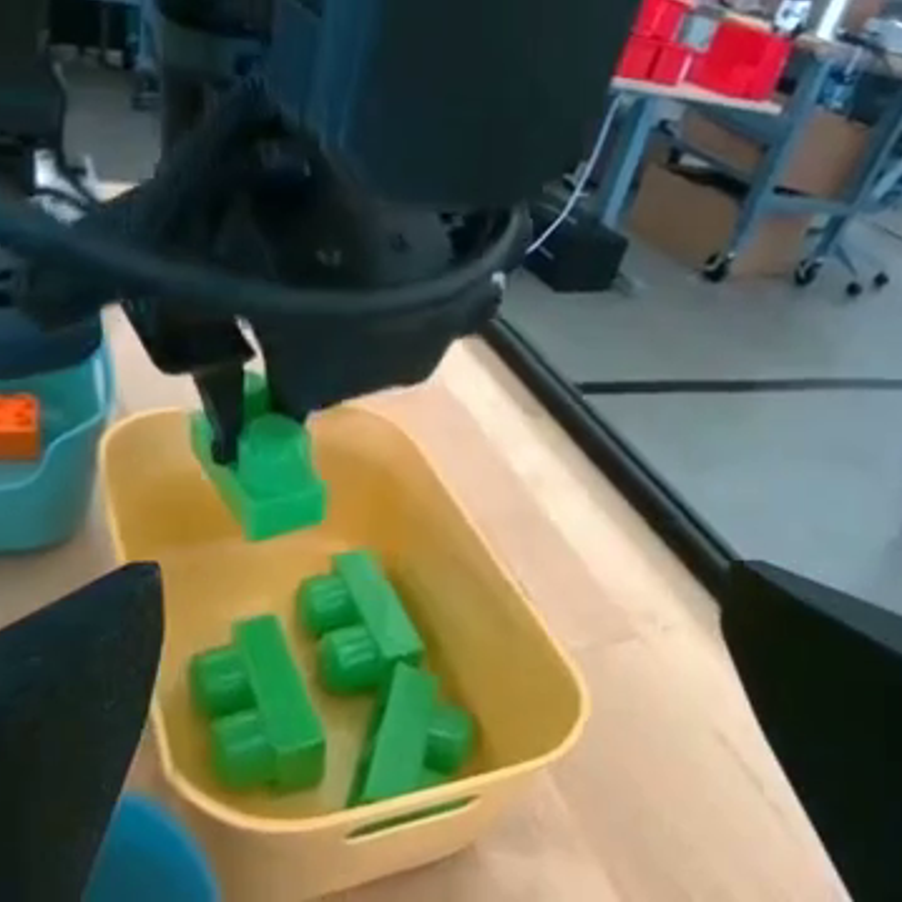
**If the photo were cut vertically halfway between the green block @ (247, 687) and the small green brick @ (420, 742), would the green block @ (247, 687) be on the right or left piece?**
left

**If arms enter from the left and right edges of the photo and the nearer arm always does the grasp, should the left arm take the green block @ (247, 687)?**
yes

